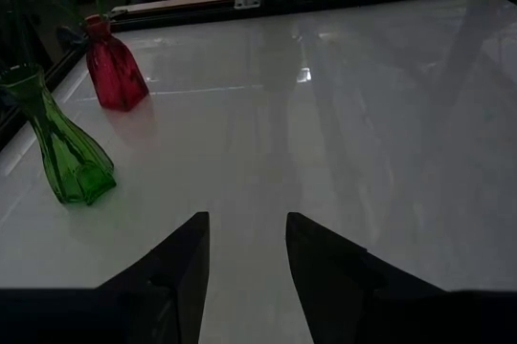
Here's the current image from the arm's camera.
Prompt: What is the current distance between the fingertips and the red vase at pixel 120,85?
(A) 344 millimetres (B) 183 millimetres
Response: (A)

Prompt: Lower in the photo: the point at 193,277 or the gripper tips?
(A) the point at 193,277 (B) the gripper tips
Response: (A)

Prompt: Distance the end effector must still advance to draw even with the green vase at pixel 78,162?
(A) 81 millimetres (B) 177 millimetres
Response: (B)

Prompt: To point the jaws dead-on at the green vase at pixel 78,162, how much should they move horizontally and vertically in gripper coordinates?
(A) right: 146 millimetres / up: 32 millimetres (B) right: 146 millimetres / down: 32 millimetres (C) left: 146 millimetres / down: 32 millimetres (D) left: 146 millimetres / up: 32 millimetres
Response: (C)

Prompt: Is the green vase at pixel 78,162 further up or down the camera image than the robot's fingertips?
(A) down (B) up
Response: (B)

